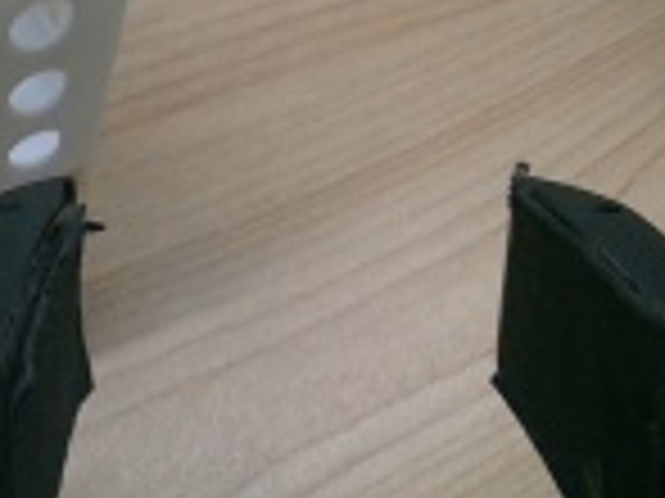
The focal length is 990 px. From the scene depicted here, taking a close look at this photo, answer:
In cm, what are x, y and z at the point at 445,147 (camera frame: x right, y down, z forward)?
(2.1, -2.0, 19.3)

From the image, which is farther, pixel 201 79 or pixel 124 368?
pixel 201 79

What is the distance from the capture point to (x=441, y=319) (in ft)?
0.566

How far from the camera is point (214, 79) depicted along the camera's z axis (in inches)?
7.39

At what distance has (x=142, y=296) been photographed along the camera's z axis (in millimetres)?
160

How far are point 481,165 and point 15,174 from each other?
9.0 cm

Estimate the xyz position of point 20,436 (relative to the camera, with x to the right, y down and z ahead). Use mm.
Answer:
(-25, 15, 76)

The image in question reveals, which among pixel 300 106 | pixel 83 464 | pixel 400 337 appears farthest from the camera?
pixel 300 106

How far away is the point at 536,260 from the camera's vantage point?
0.317 ft

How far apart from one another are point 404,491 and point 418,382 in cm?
1.9

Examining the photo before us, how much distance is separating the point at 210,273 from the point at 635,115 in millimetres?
99

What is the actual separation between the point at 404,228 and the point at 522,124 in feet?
0.126

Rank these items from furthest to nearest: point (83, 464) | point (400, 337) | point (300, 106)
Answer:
point (300, 106) → point (400, 337) → point (83, 464)

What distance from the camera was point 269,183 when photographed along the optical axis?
0.584 feet

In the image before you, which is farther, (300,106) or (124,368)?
(300,106)

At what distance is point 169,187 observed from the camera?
0.565ft

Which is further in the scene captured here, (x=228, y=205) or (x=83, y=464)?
(x=228, y=205)

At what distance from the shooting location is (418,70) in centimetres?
20.2

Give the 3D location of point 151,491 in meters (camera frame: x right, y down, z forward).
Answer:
(-0.027, 0.035, 0.144)

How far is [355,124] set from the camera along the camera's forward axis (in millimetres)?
190

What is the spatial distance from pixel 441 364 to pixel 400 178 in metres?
0.037

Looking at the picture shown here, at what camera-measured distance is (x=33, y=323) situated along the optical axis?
0.080 meters

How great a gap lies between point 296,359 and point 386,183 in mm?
41
